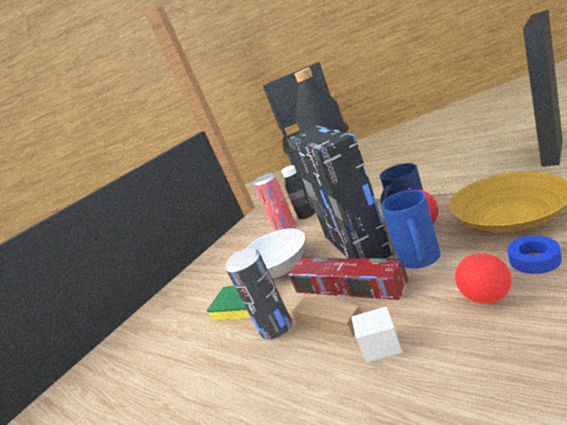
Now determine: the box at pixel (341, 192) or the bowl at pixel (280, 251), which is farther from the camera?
bowl
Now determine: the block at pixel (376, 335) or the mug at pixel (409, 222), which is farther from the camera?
mug
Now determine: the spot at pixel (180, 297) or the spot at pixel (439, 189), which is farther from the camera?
spot at pixel (439, 189)
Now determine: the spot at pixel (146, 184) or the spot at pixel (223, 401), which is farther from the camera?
spot at pixel (146, 184)
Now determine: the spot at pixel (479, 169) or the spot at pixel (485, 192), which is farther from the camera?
spot at pixel (479, 169)
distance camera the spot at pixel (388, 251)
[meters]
0.642
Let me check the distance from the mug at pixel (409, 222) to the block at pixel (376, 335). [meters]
0.171
